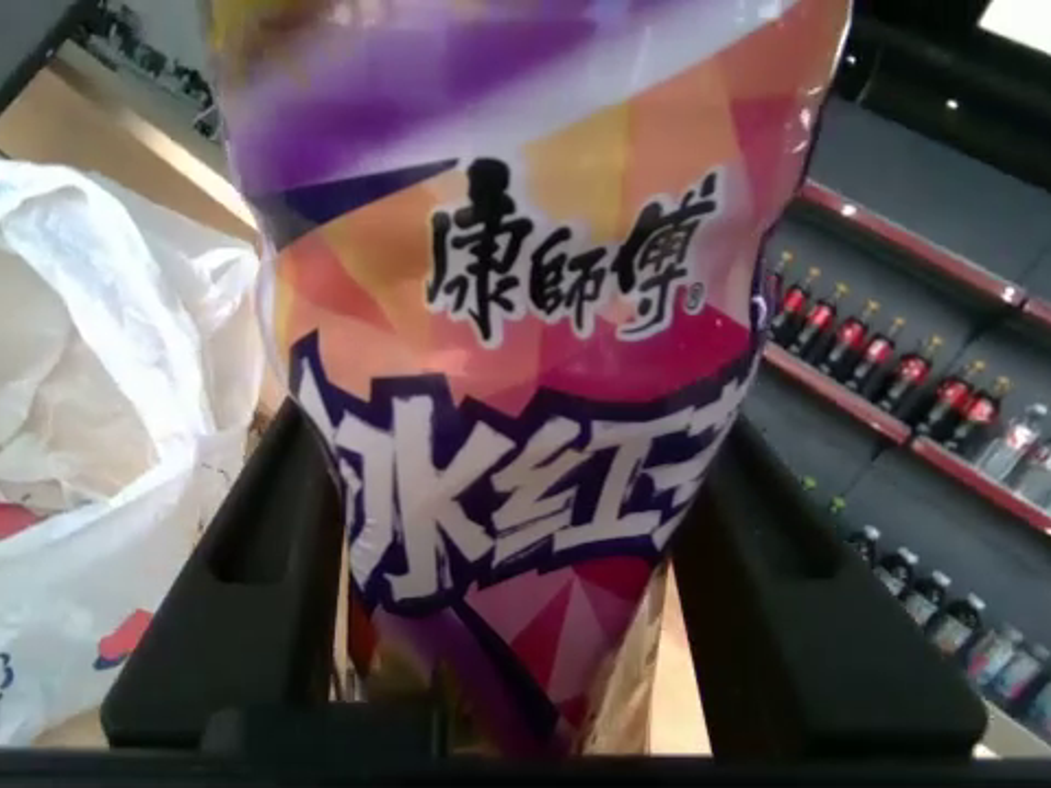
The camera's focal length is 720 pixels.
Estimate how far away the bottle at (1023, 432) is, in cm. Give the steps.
Real size ~ 19.3 cm
Endpoints: (986, 472), (1046, 408)
Apparent size = sqrt((1046 - 986)**2 + (472 - 408)**2) = 88 px
Depth = focal length * real size / apparent size = 720 * 19.3 / 88 = 157.9 cm
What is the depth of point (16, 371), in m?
0.45
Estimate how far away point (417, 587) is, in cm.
8.1
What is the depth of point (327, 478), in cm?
9.3
